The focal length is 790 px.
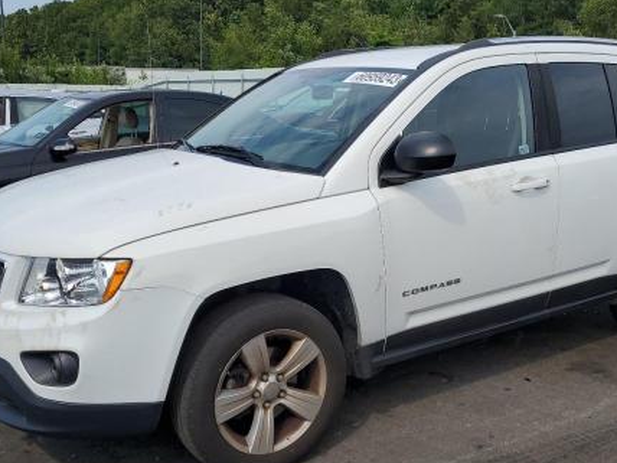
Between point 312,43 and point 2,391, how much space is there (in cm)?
5084

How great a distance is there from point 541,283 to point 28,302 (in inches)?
101

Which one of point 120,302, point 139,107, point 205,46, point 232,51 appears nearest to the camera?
point 120,302

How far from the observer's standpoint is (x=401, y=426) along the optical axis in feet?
12.5

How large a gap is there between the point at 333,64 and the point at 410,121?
0.92 m

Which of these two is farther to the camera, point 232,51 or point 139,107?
point 232,51

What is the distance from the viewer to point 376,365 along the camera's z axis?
3.58m

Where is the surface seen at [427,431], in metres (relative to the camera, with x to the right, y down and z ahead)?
(0.57, 0.97, 3.72)

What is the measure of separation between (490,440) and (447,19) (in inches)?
3066

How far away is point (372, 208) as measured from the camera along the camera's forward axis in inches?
135

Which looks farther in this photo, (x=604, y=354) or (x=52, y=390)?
(x=604, y=354)

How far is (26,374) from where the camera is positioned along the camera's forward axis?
2939 millimetres

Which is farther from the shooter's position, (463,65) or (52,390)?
(463,65)

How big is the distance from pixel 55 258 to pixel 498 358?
9.20ft

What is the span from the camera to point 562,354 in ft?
15.7

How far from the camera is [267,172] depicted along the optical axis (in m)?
3.49

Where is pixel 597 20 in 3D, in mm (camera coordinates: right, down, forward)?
(16263, -11841, 43915)

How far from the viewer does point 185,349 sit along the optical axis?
3.08 meters

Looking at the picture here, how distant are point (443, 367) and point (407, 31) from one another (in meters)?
51.6

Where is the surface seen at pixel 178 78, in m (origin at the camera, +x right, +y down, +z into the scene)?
(-4.77, -5.60, 29.53)

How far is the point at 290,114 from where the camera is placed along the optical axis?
4.02m

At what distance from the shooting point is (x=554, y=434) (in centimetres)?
366

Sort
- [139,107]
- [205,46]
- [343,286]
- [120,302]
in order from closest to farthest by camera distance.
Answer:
[120,302] < [343,286] < [139,107] < [205,46]
